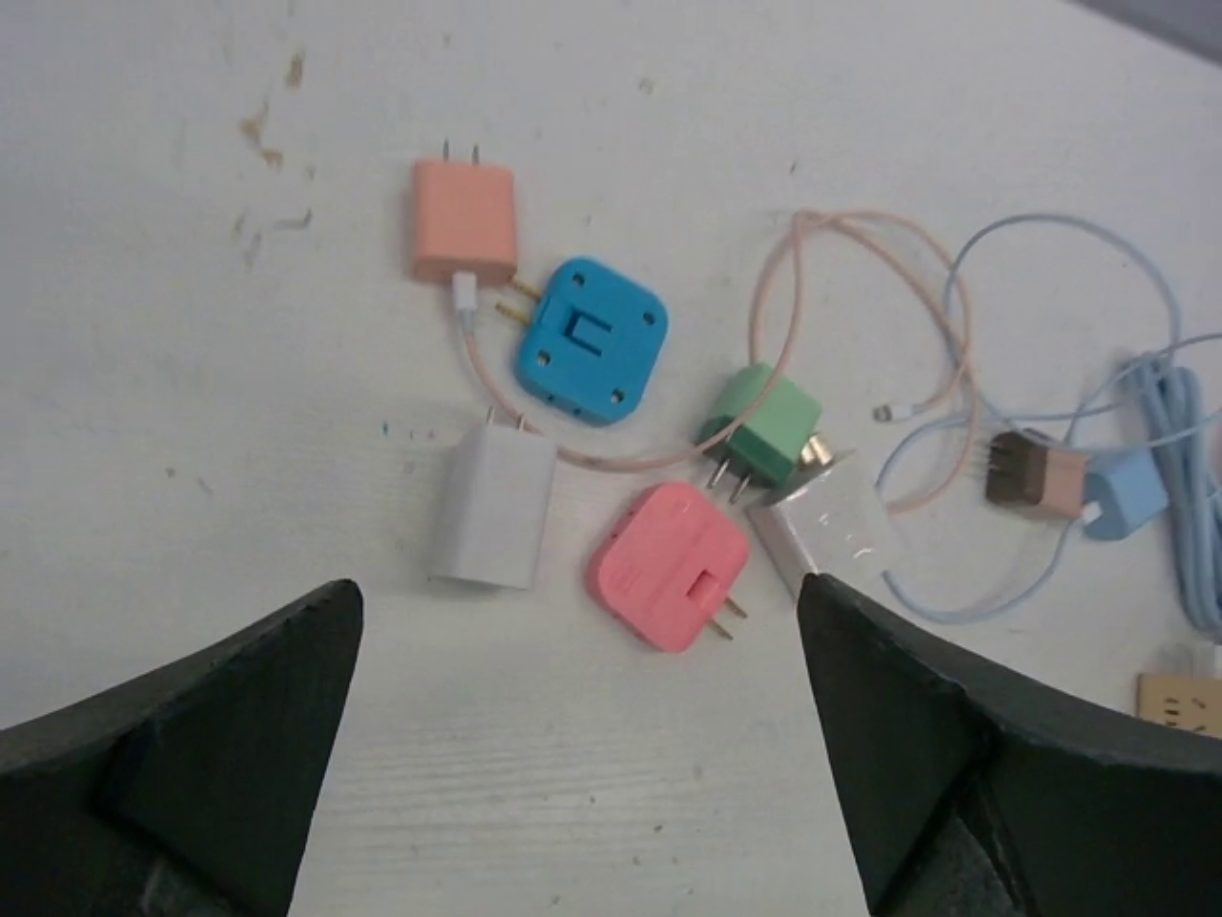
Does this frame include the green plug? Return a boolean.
True
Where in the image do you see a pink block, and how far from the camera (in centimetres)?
(669, 564), 31.8 cm
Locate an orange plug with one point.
(463, 220)
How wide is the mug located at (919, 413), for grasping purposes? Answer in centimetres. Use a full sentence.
There isn't a mug in this view.
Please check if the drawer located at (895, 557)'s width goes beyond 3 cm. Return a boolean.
I don't see the drawer anywhere in the frame.
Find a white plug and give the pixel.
(825, 535)
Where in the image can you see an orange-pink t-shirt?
I don't see any orange-pink t-shirt in this image.
